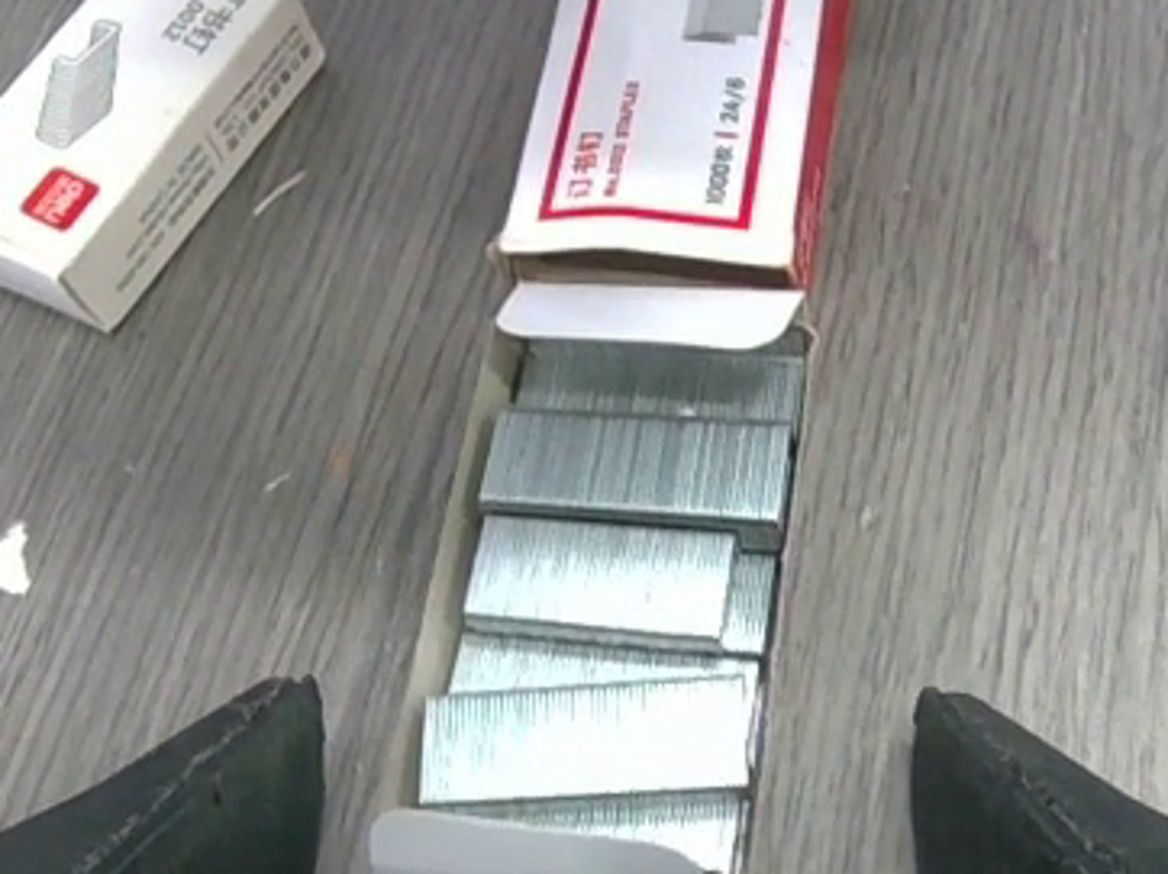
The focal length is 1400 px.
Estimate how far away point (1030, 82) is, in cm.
19.1
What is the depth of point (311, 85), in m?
0.212
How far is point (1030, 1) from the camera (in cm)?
19.7
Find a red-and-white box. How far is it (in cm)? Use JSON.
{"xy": [675, 159], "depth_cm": 17.3}
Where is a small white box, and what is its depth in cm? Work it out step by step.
Pixel: (66, 198)
Edge pixels: (35, 58), (216, 199)
Span in the image = √((216 - 35)² + (199 - 58)²) = 229 px
True span ≈ 3.3 cm
Distance = focal length · true span / span in the image = 1400 · 3.3 / 229 = 20.2 cm
